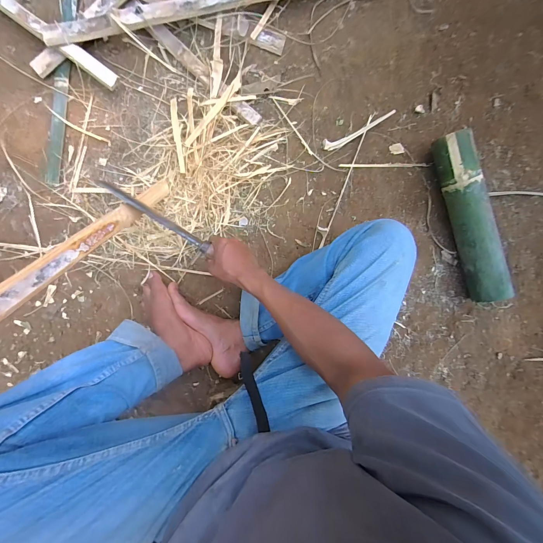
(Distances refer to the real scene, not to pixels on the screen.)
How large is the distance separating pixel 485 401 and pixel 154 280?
82.8cm

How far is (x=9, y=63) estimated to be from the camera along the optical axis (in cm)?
62.4

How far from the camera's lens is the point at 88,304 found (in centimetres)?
65.3

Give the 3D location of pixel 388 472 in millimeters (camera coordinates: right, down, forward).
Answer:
(86, 149, 209)

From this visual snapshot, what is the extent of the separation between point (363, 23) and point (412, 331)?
727mm

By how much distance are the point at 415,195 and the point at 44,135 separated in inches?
33.94

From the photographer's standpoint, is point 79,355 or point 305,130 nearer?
point 79,355

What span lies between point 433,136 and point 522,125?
22.5 centimetres

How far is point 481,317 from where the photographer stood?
2.217 feet

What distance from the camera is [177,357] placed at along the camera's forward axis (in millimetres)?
549

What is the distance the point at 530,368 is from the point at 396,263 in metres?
0.558

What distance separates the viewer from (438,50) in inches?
27.13

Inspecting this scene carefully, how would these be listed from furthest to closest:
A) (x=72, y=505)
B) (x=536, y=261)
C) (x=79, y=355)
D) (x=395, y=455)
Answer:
(x=536, y=261), (x=79, y=355), (x=72, y=505), (x=395, y=455)

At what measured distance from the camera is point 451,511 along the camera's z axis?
16.3cm

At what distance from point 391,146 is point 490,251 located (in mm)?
325

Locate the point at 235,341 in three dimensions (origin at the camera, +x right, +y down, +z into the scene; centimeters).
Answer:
(-7.7, 14.9, 60.7)

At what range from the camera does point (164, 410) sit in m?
0.668

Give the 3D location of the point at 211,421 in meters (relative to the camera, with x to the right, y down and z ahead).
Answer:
(-0.091, 0.226, 0.425)

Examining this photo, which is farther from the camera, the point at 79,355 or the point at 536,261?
the point at 536,261

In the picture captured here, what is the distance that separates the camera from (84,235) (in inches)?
16.79

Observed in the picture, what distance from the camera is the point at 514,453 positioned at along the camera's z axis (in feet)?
2.258

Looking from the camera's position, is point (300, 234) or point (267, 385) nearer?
point (267, 385)

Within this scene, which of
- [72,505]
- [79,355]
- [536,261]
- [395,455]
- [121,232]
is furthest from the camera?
[536,261]
